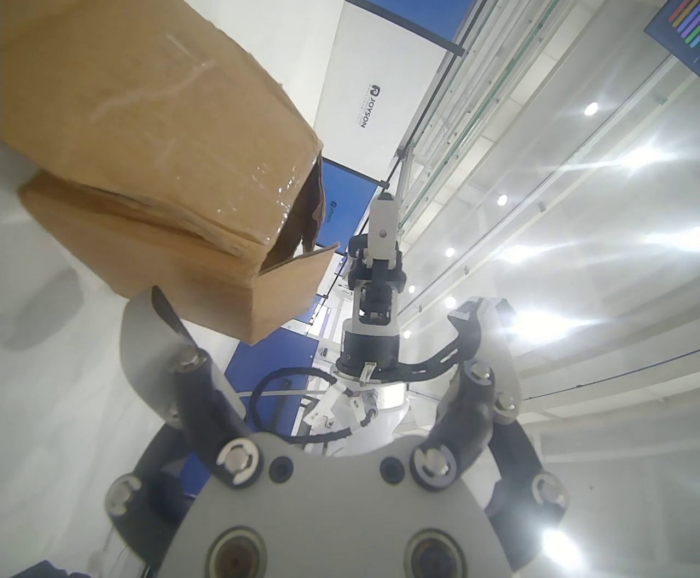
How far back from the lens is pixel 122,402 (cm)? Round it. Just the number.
19

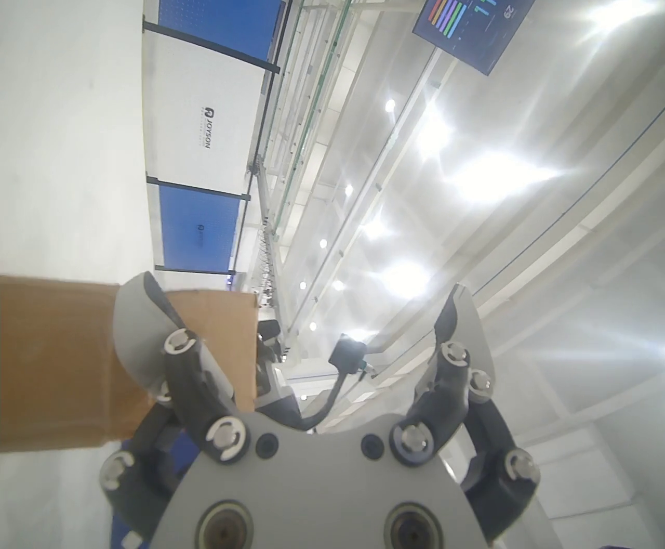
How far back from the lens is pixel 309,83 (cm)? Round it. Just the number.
460

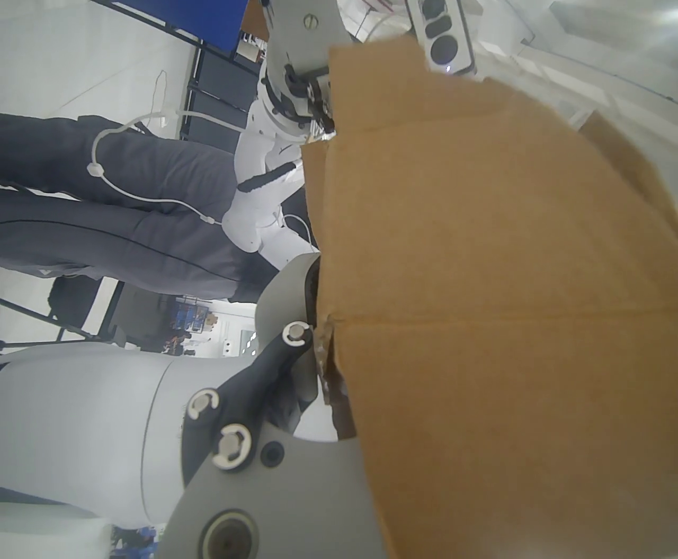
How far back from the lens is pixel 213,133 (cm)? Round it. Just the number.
403

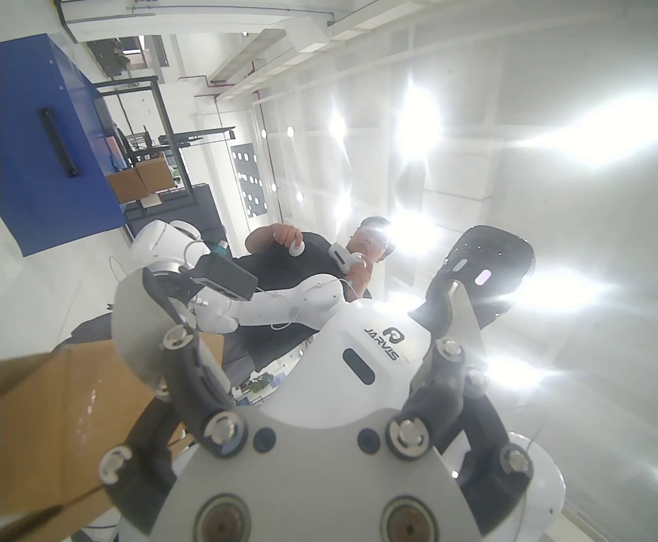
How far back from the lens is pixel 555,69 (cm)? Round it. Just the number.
290

